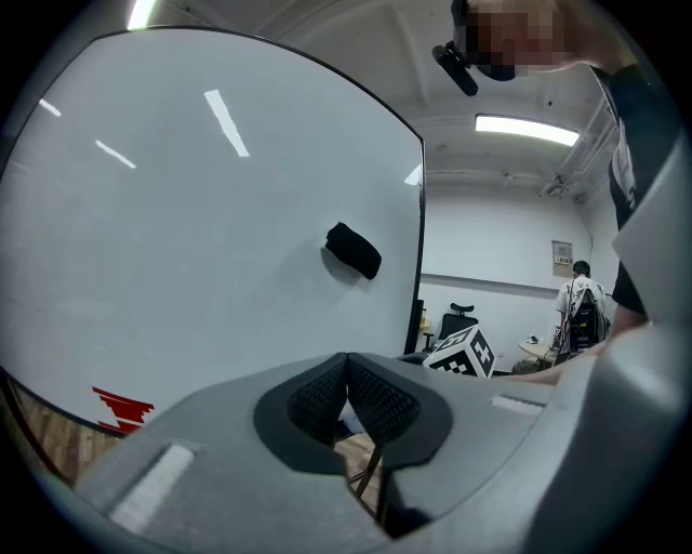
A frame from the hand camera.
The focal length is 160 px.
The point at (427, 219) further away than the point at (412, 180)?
Yes

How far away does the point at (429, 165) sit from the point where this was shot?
Roughly 2.29 meters

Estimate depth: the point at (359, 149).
Roughly 0.32 meters

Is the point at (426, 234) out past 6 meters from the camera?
No

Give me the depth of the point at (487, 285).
Roughly 2.12 meters

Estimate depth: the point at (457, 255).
Roughly 2.36 meters

